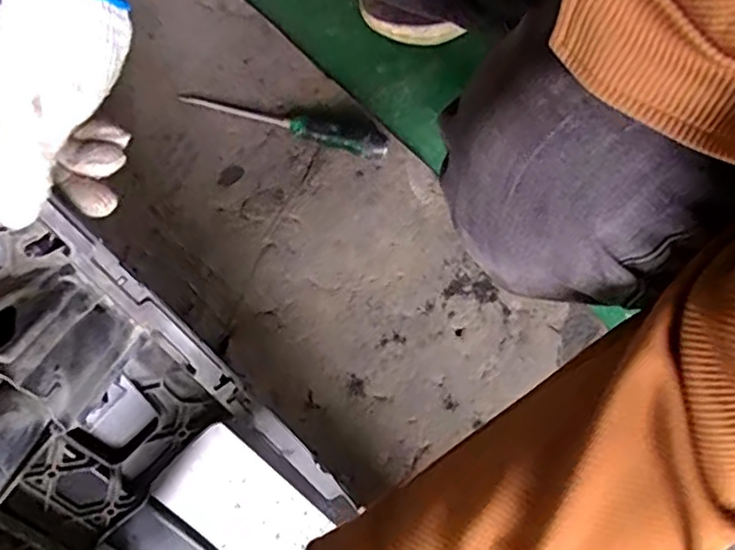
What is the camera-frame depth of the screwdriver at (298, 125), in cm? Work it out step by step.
Edges: (180, 95), (383, 157)
Physical size parallel to the image plane ~ 25.1 cm
Size in pixels = sqrt((383 - 180)**2 + (157 - 95)**2) = 212 px
Focal length ~ 620 px
Depth = focal length * physical size / size in pixels = 620 * 25.1 / 212 = 73.4 cm
